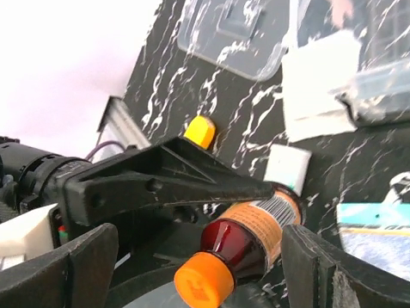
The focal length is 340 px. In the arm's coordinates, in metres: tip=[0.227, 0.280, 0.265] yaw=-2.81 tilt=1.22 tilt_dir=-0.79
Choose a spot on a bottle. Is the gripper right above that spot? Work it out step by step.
Bottle: pixel (255, 236)
Spot straight below the gripper: (402, 231)
Offset right in the image ≈ -0.010 m
Offset up in the image ≈ -0.003 m
Image right, in the arm's axes = (cos(yaw), sin(yaw)) = (cos(-2.81), sin(-2.81)) = (-0.946, -0.326)
Image up, in the arm's axes = (-sin(yaw), cos(yaw)) = (0.326, -0.946)
Move = offset right · image right + offset up · image up = -0.010 · (-0.946, -0.326) + (-0.003) · (0.326, -0.946) = (0.008, 0.006) m
Target = tip + move = (0.227, 0.280) + (0.008, 0.006) = (0.235, 0.286) m
Length of the move = √(0.008² + 0.006²) = 0.010 m
Lined up (within 0.02 m)? 0.010 < 0.02, so yes
